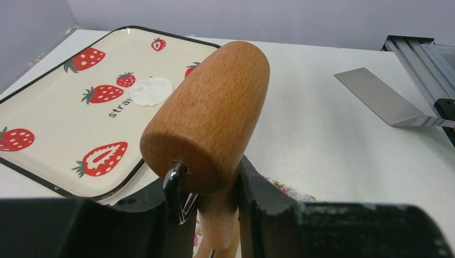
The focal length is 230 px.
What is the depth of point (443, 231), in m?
0.245
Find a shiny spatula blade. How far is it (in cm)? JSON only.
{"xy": [398, 113], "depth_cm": 36.1}
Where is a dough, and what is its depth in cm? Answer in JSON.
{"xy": [151, 91], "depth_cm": 38.4}
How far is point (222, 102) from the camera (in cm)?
6.7
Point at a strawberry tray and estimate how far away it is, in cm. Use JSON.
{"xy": [73, 121], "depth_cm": 33.9}
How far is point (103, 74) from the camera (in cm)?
41.3
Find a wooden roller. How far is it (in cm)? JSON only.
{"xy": [198, 131], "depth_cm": 5.9}
